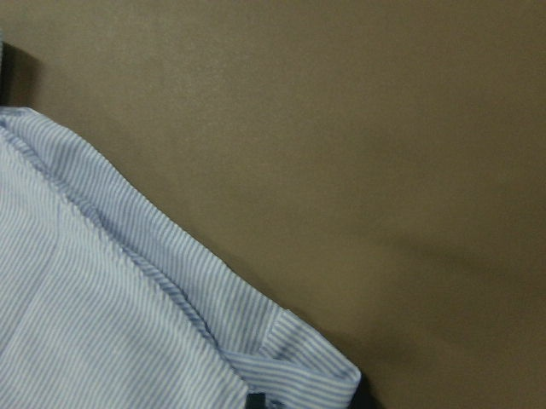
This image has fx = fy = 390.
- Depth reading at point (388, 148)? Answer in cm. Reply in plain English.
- Seen from the camera, point (388, 148) lies at a depth of 16 cm.
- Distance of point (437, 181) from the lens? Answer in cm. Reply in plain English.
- The camera sees point (437, 181) at a depth of 16 cm.
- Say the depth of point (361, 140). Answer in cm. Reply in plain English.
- From where the picture was taken, point (361, 140) is about 16 cm away.
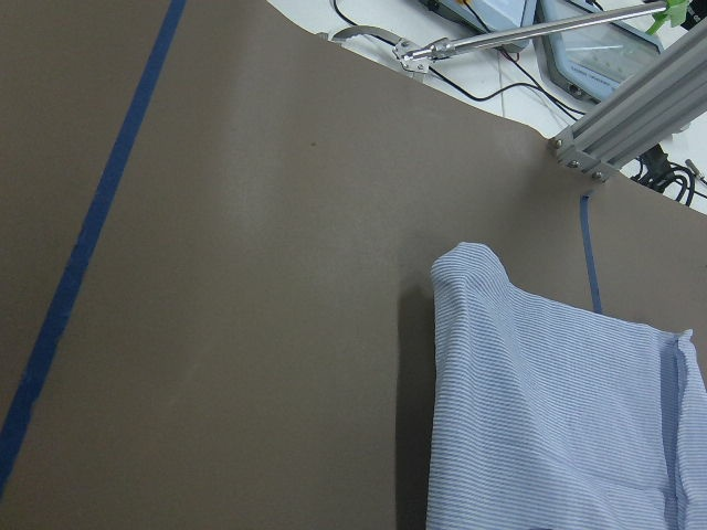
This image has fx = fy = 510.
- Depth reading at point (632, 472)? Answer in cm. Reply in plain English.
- Seen from the camera, point (632, 472) lies at a depth of 38 cm.
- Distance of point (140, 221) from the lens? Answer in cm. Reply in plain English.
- The camera sees point (140, 221) at a depth of 30 cm.
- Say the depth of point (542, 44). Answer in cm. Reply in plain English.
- From where the picture was taken, point (542, 44) is about 82 cm away.
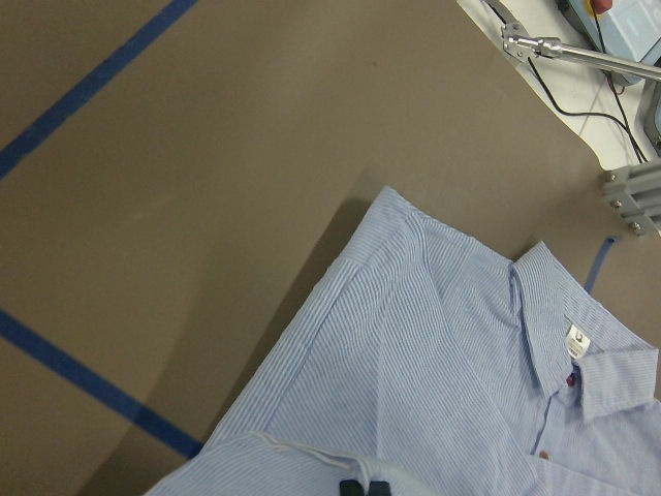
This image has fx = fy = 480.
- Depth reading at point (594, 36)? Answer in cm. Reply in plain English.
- Seen from the camera, point (594, 36) lies at a depth of 65 cm.
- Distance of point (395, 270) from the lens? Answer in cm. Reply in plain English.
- The camera sees point (395, 270) at a depth of 33 cm.
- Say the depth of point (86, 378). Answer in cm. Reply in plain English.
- From where the picture was taken, point (86, 378) is about 25 cm away.
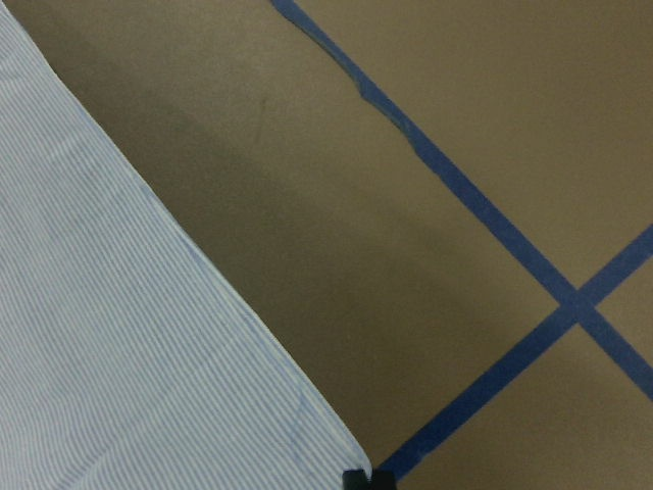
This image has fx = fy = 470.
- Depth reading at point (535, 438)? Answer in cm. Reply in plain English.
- Seen from the camera, point (535, 438) lies at a depth of 20 cm.
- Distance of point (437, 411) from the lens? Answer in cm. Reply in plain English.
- The camera sees point (437, 411) at a depth of 21 cm.
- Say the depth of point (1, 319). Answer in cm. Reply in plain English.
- From where the picture was taken, point (1, 319) is about 24 cm away.
